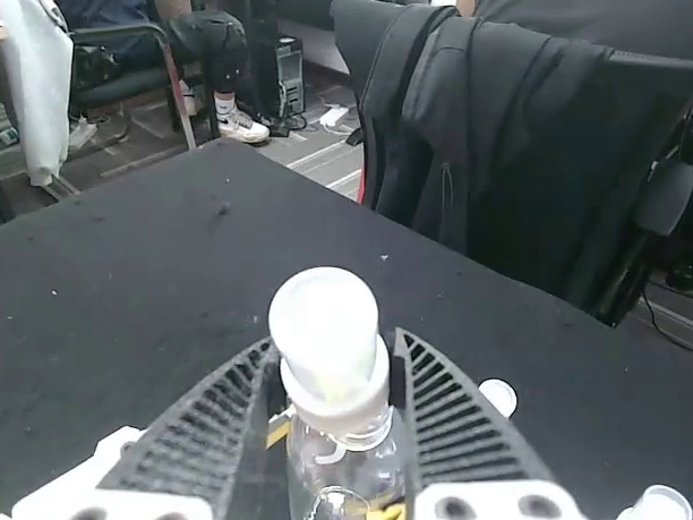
what's the gap in depth from the spot at pixel (399,243) to the spot at pixel (569,195)
(in mm) Leave out the unit.
Answer: 177
Compute the depth of the spot at pixel (402,58) in camera coordinates. (in mm) Leave out the unit.
Answer: 624
What's the depth of the spot at pixel (419,497) in this frame in mm? Leave out the unit.
Answer: 78
Check whether the spot at pixel (15,77) lies at a greater depth than the spot at pixel (660,451). Write 1 for yes and 0 for no.
Answer: 1
Estimate, in the real 3D scene, the distance from the spot at pixel (569,195) to the spot at pixel (660,451). (in mm) Leave out the unit.
Answer: 410
I need the actual distance from the spot at pixel (419,497) to the spot at pixel (16,393), not the on-screen one. (in mm) Leave out the unit.
Answer: 405
Please give distance of the spot at pixel (399,243) from the spot at pixel (402,58). (in mm) Leave out the unit.
Answer: 251
How far from the camera would you say the spot at pixel (16,393) is in mm? Leave out the unit.
Answer: 383
